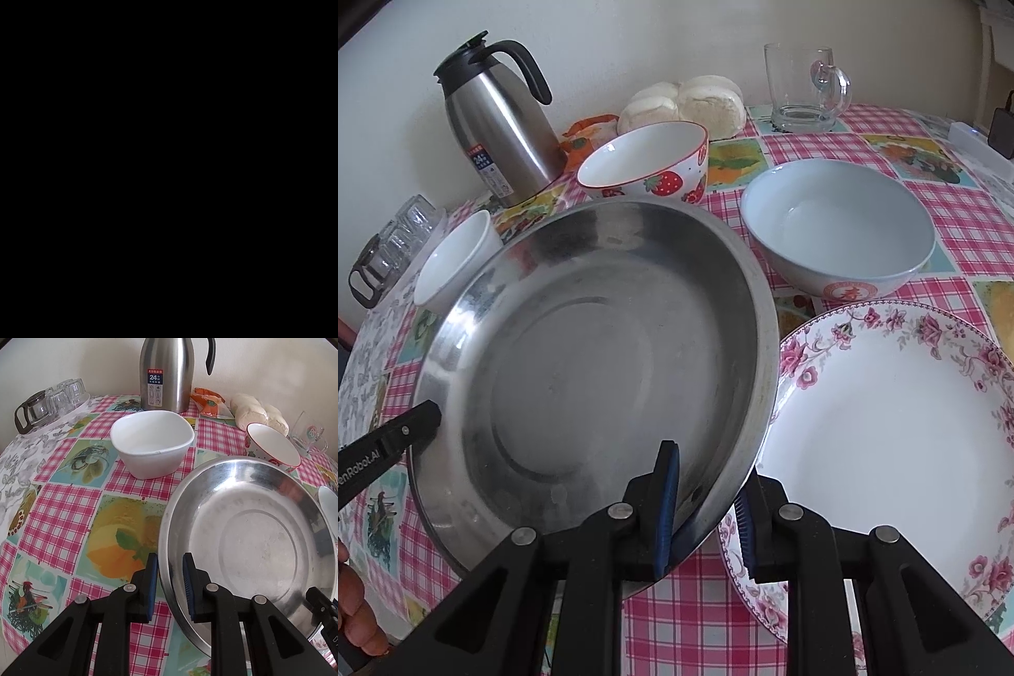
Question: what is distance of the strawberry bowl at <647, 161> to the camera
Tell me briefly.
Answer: About 10.5 inches from the camera.

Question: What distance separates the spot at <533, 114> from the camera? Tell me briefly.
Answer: Maybe 13.0 inches.

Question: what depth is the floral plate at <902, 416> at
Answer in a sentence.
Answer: The depth is 5.1 inches.

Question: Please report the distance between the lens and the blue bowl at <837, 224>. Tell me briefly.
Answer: Roughly 7.0 inches from the viewpoint.

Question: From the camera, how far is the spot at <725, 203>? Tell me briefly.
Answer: 10.2 inches.

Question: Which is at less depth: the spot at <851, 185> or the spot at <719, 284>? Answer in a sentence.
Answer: Pretty sure it's the spot at <719, 284>.

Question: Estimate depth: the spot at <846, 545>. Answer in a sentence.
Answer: The spot at <846, 545> sits about 2.3 inches away.

